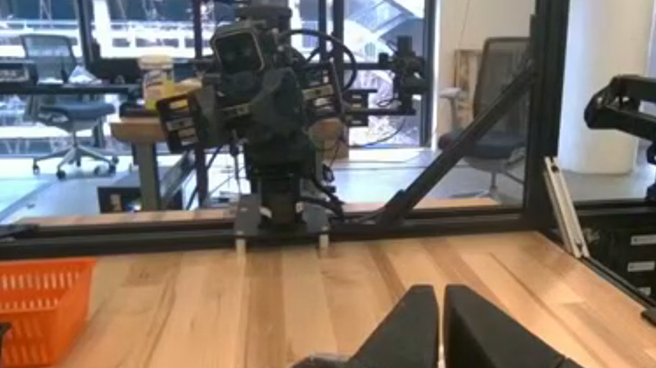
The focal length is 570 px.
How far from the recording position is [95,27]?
4235 mm

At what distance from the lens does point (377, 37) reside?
4.056 m

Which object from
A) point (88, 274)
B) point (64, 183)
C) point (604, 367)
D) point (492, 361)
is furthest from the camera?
point (64, 183)

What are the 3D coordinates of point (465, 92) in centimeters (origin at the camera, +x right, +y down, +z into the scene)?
(94.3, -62.6, 381.8)

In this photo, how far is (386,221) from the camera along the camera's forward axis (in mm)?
784

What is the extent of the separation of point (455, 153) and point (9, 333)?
0.536m

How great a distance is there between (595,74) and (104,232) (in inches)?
160.85

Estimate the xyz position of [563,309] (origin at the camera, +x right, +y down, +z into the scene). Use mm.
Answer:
(241, 128, 552)

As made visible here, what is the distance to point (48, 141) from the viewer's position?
4067mm

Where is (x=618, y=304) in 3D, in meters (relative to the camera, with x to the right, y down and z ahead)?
(0.304, 0.126, 0.559)

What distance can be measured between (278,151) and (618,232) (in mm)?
511

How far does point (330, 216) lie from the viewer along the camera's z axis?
80.3cm

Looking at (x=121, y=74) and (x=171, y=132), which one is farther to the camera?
(x=121, y=74)

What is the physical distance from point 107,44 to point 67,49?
10.15 inches

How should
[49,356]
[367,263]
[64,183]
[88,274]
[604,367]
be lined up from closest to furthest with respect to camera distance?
1. [604,367]
2. [49,356]
3. [88,274]
4. [367,263]
5. [64,183]

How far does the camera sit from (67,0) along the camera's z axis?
4.195 metres

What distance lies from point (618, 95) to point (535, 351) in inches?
34.43

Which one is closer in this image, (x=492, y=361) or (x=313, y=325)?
(x=492, y=361)

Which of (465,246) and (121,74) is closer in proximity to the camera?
(465,246)

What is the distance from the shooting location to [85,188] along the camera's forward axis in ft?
12.831

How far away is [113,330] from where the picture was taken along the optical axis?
0.553m

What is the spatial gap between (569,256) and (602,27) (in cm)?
391.3

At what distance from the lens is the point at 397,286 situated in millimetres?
624
